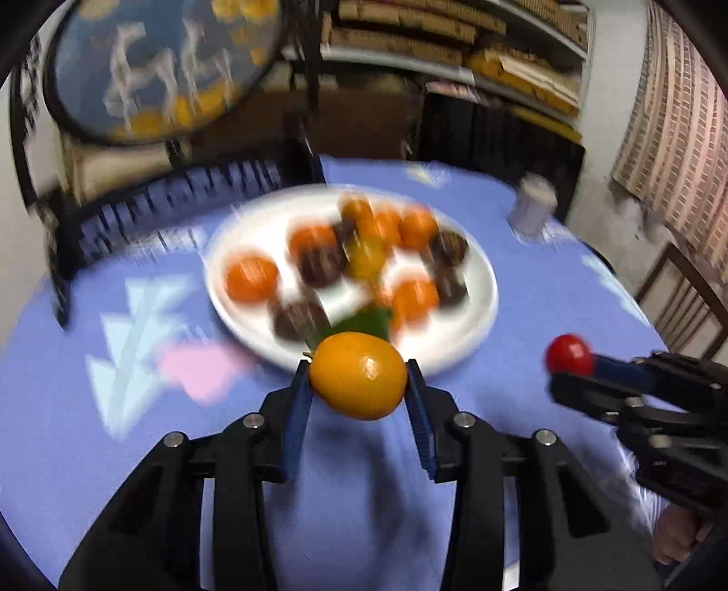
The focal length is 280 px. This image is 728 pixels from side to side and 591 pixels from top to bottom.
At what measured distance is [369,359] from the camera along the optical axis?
0.102 m

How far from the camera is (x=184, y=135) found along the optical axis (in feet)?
0.755

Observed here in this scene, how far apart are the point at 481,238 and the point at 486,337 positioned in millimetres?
182

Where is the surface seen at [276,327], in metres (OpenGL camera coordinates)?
(-0.056, -0.020, -0.178)

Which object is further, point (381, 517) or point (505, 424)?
point (505, 424)

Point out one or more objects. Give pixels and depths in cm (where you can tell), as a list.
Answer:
- green leaf (367, 322): 14.7 cm
- wooden chair (683, 295)
- white plate (477, 313): 20.9 cm
- tomato (568, 359): 10.6 cm

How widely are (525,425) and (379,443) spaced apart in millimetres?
111

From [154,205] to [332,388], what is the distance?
0.320 meters

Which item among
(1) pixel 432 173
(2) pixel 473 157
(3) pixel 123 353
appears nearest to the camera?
(3) pixel 123 353

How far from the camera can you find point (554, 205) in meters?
0.339

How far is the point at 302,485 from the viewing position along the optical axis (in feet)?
0.424

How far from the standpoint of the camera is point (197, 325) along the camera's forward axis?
0.652ft

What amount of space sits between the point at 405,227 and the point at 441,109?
34.30 inches

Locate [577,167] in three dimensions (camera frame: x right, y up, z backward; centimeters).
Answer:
(114.1, 68.1, -102.5)

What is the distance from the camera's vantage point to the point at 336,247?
22.6cm

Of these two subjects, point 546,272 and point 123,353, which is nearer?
point 123,353

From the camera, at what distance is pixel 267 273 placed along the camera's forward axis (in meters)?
0.200

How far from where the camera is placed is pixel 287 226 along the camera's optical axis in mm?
291
